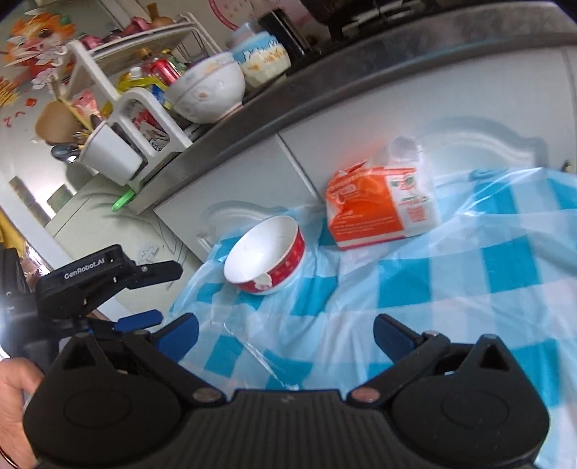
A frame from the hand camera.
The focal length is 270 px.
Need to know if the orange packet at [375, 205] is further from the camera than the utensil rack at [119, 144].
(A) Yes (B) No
B
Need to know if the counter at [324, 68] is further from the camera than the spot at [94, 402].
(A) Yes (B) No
A
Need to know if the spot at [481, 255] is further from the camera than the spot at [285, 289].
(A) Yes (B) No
B
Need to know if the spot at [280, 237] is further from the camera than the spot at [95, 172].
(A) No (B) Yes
A
